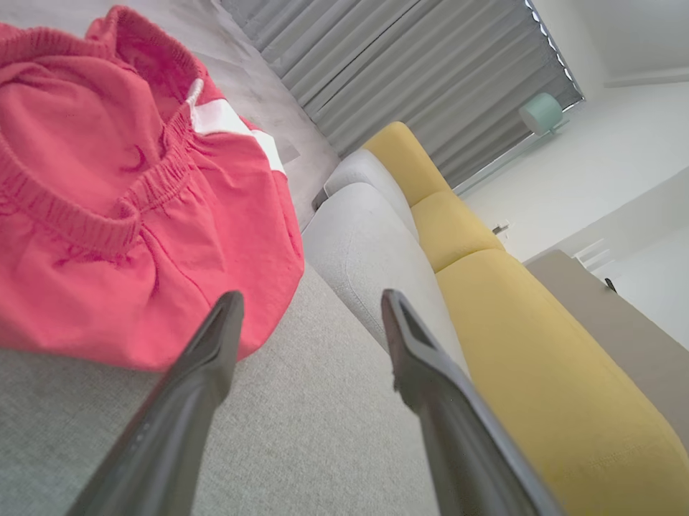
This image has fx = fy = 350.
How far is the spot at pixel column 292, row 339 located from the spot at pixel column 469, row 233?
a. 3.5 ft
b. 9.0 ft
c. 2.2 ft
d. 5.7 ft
d
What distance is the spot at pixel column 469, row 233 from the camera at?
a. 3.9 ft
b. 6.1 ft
b
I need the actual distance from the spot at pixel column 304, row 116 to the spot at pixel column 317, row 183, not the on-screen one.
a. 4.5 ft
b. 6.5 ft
a
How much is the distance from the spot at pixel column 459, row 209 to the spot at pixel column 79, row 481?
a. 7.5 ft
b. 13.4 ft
a
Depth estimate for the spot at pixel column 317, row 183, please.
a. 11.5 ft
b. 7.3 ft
b
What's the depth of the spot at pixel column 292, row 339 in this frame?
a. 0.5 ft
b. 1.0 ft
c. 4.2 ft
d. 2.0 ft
b
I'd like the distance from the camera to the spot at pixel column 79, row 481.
0.4 ft.
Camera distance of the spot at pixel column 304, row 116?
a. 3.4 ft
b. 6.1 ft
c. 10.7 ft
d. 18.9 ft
c
